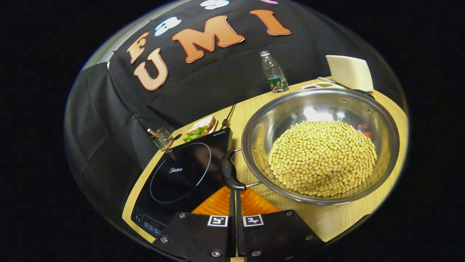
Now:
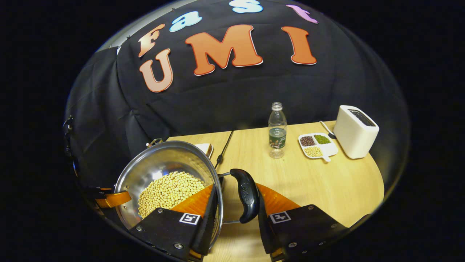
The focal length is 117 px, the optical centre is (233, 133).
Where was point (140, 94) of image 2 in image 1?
[139, 98]
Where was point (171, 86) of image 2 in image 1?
[167, 78]
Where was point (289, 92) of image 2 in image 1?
[278, 59]
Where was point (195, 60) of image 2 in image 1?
[185, 51]
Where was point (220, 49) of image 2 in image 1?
[204, 37]
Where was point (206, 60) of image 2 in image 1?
[194, 48]
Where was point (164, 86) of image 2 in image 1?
[160, 81]
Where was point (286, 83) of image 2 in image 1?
[271, 51]
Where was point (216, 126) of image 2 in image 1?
[217, 106]
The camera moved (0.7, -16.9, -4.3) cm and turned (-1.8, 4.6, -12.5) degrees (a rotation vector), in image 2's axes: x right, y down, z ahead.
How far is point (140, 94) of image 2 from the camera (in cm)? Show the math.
Same point in image 1: (139, 98)
Lens distortion: too large to triangulate
Depth by eye: about 58.6 cm
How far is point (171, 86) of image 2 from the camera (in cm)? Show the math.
Same point in image 1: (167, 78)
Lens distortion: too large to triangulate
Depth by eye: about 55.7 cm
